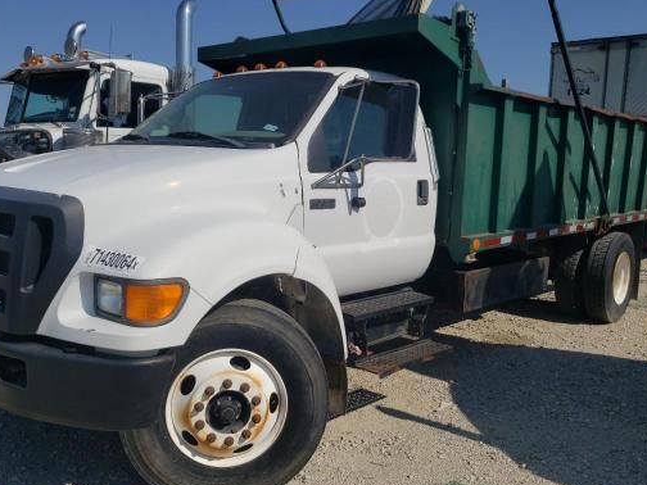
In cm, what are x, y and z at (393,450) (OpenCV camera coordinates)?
(41, 123, 403)

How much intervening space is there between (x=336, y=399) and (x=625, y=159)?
5.37 meters

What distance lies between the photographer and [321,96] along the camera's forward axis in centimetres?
413

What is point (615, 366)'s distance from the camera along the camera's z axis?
5762 mm

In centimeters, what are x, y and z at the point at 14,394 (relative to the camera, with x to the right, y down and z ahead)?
(-133, 66, 292)

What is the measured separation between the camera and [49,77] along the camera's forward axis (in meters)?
8.96

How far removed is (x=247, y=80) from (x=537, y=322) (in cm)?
432

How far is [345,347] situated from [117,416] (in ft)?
4.52

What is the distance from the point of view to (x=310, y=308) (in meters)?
3.80

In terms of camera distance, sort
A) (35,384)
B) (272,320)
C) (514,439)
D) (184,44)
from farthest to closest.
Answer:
(184,44)
(514,439)
(272,320)
(35,384)

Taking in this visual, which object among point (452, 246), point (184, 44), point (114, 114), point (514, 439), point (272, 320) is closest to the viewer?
point (272, 320)

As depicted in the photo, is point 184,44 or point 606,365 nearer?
point 606,365

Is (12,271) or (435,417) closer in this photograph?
(12,271)

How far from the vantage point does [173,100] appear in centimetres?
491

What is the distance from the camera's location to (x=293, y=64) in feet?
18.3

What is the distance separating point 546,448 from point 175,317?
2490 millimetres

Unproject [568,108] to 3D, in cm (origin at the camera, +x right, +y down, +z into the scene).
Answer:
(224, -123, 626)

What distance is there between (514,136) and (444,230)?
3.70 ft

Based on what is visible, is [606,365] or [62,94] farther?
[62,94]

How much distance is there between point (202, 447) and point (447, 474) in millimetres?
1381

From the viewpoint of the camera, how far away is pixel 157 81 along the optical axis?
9.43m

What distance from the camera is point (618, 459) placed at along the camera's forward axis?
3.98 m

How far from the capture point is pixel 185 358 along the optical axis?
3138 mm
